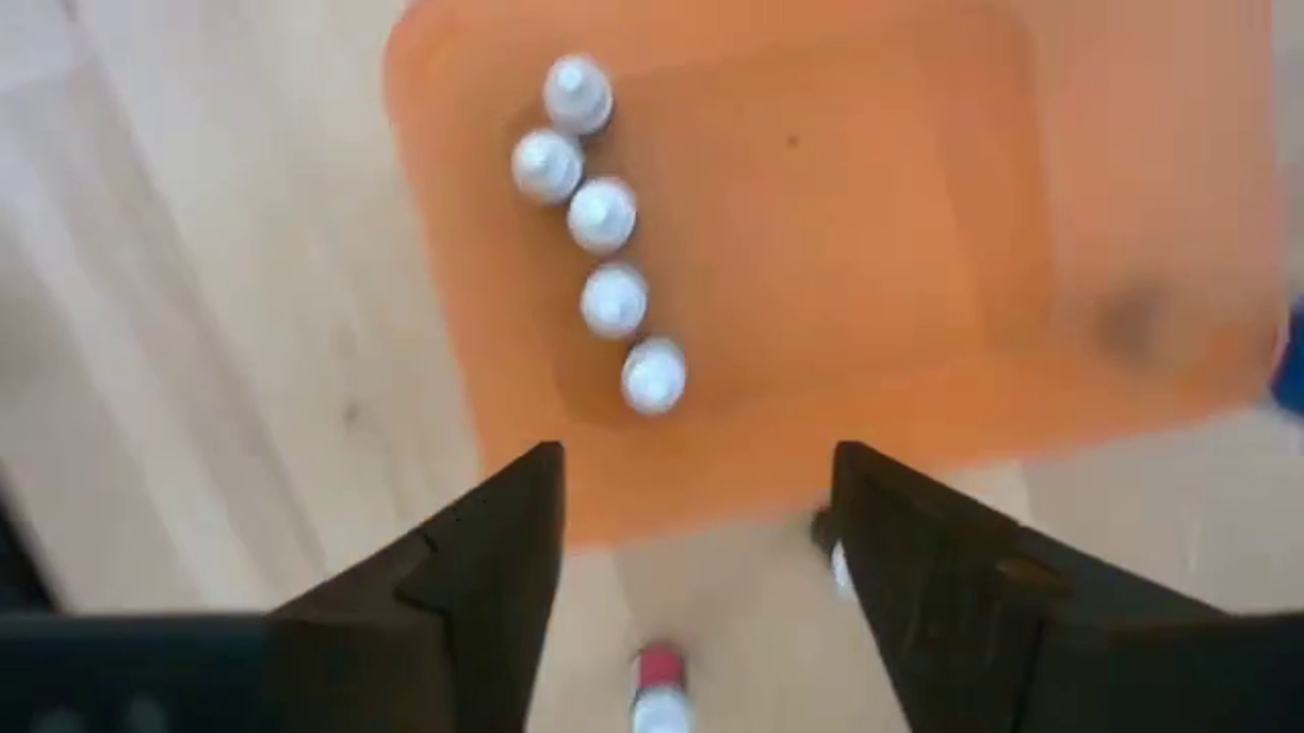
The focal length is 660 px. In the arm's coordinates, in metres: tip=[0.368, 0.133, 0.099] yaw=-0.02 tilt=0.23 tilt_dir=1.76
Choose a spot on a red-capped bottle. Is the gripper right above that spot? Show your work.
Red-capped bottle: at (659, 683)
Where the gripper would land: (699, 381)
Offset right in the image ≈ -0.012 m
Offset up in the image ≈ -0.095 m
Image right, in the arm's axes = (cos(yaw), sin(yaw)) = (cos(-0.02), sin(-0.02)) = (1.000, -0.020)
Image up, in the arm's axes = (-sin(yaw), cos(yaw)) = (0.020, 1.000)
Move = offset right × image right + offset up × image up = -0.012 × (1.000, -0.020) + (-0.095) × (0.020, 1.000) = (-0.014, -0.095) m
Goal = tip + move = (0.368, 0.133) + (-0.014, -0.095) = (0.354, 0.038) m
Distance to move = √((-0.014)² + (-0.095)²) = 0.096 m
Lined up (within 0.02 m)? 0.096 ≥ 0.02, so no
